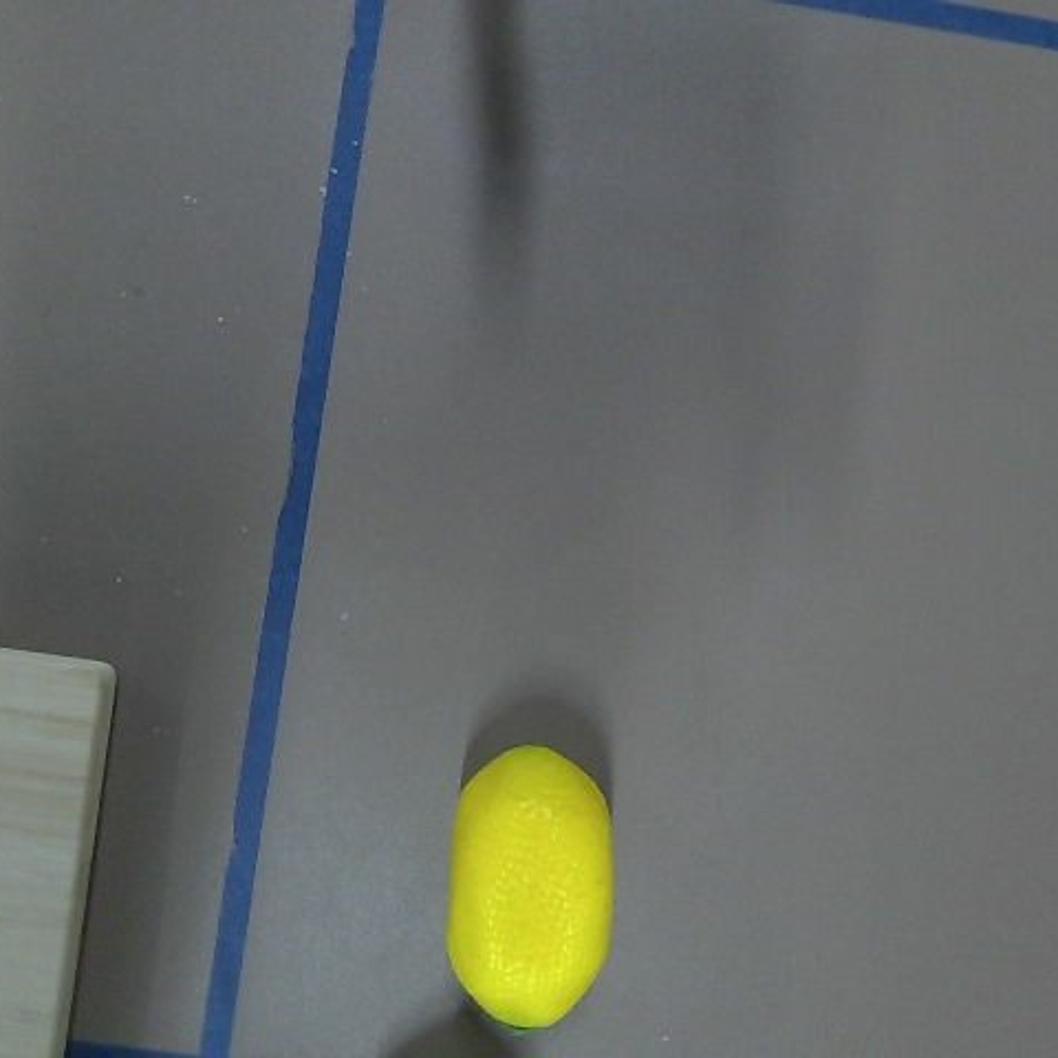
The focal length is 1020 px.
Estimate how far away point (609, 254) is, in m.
0.352
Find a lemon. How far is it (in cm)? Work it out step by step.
Pixel: (530, 884)
Opposite edges: (450, 887), (613, 887)
Span in pixels = 613 - 450 = 163 px
True span: about 5.0 cm
Depth = focal length * true span / span in pixels = 1020 * 5.0 / 163 = 31.3 cm
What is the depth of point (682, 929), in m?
0.350
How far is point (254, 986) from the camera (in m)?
0.345
